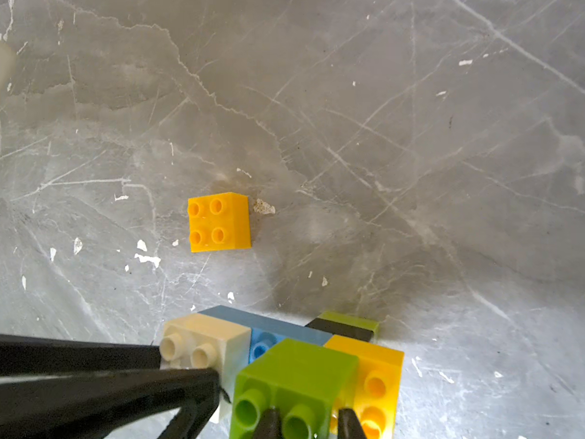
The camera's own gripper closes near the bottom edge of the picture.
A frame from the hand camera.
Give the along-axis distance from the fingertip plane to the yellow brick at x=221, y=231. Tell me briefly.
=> Approx. 10 cm.
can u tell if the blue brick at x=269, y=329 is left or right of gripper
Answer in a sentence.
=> The answer is left.
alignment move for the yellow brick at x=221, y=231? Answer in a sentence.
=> The move is 5 cm left and 1 cm up.
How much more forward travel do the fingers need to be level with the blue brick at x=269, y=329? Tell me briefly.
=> 4 cm forward.
